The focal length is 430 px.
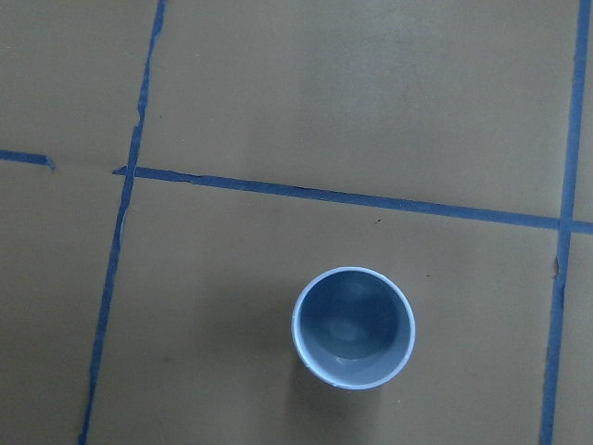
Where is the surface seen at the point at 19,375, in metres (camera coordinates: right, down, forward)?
(-0.266, 0.148, 0.408)

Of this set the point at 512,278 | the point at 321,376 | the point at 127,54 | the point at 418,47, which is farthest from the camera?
the point at 127,54

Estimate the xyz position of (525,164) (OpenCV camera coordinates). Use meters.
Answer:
(0.202, -0.050, 0.380)

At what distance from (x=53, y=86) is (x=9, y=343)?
258mm

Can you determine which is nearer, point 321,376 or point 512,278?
point 321,376

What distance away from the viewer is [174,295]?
1.313 ft

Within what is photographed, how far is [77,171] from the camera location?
423 millimetres

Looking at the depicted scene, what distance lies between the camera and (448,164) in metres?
0.39

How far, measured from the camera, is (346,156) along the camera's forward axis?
0.40 m

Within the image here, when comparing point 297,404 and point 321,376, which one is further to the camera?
point 297,404

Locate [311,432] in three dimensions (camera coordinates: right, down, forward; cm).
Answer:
(1.2, 18.6, 37.6)

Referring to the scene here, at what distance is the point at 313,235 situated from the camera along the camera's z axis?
0.39 metres

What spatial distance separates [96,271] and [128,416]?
138 mm

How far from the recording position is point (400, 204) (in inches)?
15.26

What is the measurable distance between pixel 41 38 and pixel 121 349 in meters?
0.33

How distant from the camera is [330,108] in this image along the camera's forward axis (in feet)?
1.32

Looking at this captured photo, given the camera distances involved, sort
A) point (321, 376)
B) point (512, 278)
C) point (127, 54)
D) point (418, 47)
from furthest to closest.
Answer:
point (127, 54) → point (418, 47) → point (512, 278) → point (321, 376)

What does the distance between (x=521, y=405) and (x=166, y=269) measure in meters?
0.33

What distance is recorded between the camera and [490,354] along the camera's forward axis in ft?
1.21

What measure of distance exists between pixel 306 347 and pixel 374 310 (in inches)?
3.23

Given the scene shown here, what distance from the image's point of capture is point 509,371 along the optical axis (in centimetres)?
36.5

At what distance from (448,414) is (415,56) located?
1.056 ft
